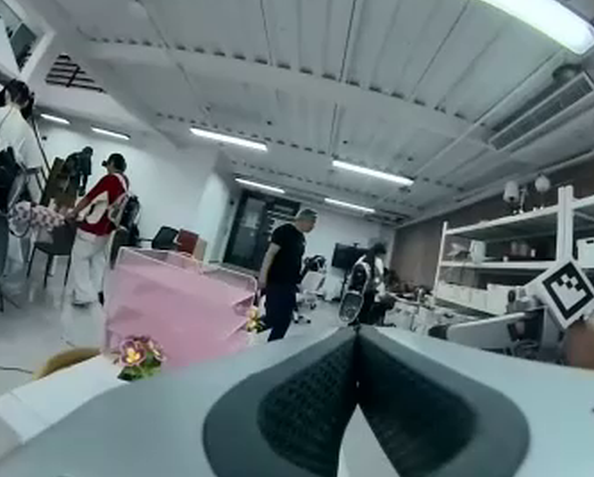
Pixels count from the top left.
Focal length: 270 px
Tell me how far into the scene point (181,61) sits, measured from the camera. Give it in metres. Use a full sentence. The camera sees point (181,61) at a depth of 2.53 metres.
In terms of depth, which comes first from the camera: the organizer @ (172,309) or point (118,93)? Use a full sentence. Out of the organizer @ (172,309) and point (118,93), closest to the camera is the organizer @ (172,309).
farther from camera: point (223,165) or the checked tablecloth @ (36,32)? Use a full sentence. I don't see any checked tablecloth in this image.
